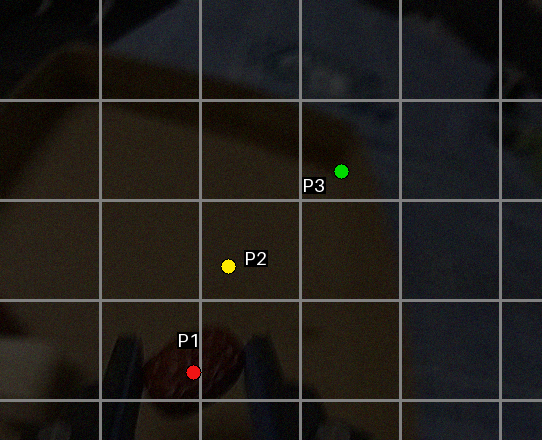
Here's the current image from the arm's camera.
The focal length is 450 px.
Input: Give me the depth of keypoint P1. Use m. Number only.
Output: 0.111
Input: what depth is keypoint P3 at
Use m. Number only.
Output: 0.300
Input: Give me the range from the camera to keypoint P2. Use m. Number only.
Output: 0.220
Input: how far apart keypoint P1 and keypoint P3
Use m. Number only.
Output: 0.214
